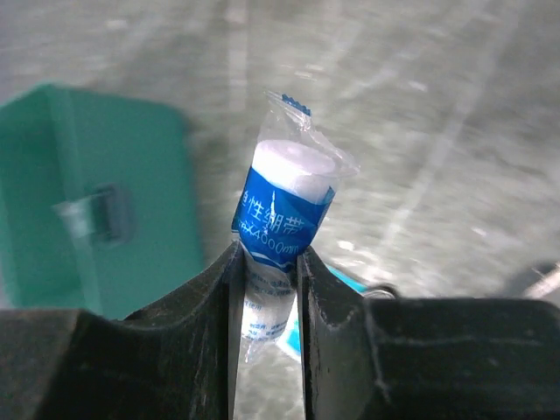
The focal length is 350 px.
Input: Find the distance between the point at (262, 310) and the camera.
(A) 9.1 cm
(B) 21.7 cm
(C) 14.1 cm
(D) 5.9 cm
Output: C
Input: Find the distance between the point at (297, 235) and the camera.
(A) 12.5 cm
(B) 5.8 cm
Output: A
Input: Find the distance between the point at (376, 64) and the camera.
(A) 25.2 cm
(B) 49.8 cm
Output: A
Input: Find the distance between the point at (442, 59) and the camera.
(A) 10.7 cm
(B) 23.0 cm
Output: B
